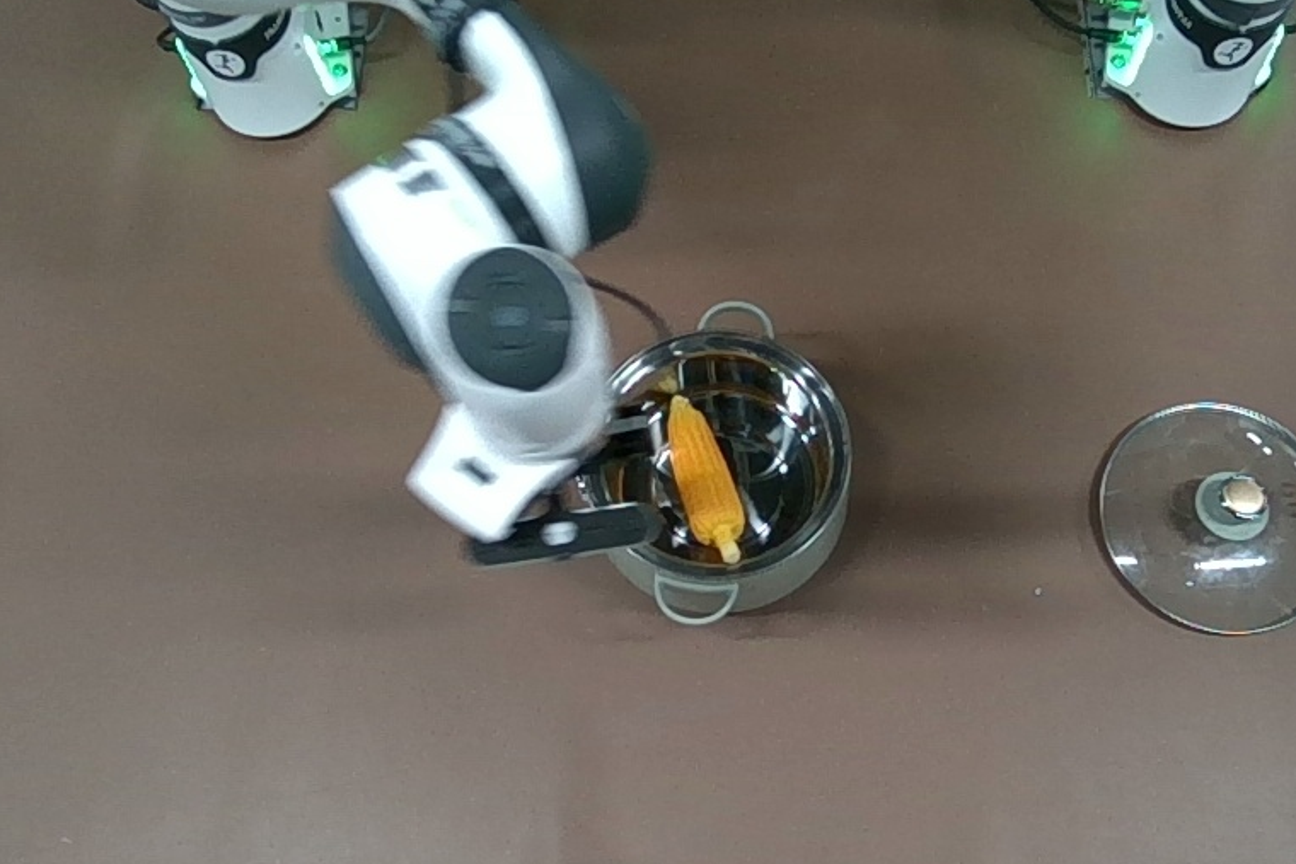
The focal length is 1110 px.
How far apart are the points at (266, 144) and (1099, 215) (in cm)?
94.3
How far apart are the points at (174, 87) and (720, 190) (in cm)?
65.6
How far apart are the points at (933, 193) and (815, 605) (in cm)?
48.7
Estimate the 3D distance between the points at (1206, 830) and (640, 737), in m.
0.519
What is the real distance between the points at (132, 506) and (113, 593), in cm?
9.2
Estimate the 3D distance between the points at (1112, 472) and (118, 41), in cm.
124.5
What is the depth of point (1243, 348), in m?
1.167
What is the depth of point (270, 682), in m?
1.064
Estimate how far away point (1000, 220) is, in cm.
122.3
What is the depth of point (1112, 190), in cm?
123.1
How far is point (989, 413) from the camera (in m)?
1.141
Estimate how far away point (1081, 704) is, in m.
1.041
